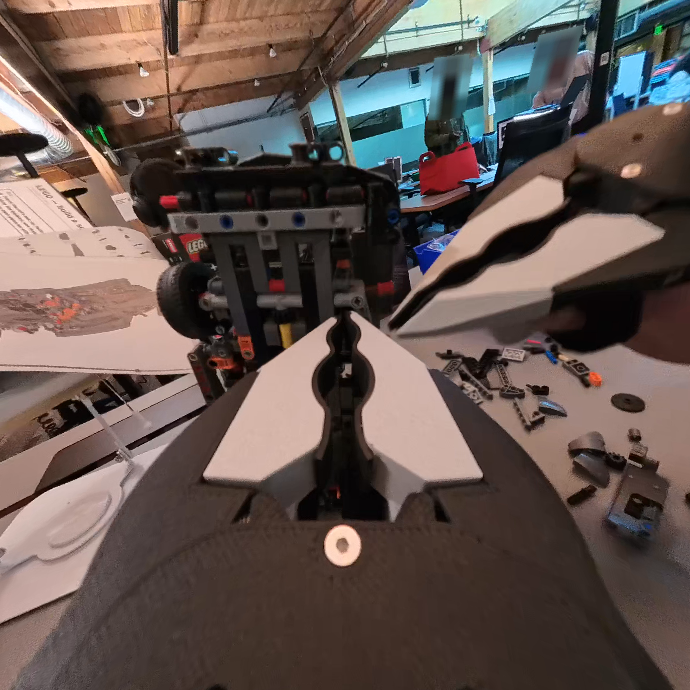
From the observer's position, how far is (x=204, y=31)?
414.8cm

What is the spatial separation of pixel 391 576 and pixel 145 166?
0.176 meters

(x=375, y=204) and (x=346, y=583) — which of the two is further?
(x=375, y=204)

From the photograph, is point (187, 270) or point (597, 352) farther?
point (597, 352)

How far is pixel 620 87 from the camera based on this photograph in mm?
4410

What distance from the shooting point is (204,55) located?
481.2 centimetres

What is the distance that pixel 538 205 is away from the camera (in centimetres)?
13.2

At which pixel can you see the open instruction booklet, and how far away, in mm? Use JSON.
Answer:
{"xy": [74, 298], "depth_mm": 317}

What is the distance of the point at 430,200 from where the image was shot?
232.0cm

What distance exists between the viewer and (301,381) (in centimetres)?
9.1

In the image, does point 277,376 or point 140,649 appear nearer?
point 140,649

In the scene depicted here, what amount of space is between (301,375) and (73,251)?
43.7 centimetres

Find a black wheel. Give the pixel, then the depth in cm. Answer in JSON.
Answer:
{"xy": [179, 295], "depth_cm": 14.4}

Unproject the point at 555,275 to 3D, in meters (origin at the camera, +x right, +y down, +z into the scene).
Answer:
(0.081, -0.027, 0.112)

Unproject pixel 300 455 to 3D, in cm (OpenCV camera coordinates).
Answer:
(-1.0, 2.6, 6.8)

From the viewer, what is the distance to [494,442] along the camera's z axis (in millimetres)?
71

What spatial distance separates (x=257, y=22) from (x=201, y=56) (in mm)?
1178

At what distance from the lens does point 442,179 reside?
2.380 metres

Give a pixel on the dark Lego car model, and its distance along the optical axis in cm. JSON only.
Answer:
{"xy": [268, 231], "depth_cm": 12.2}

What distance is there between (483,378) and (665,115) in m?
0.279
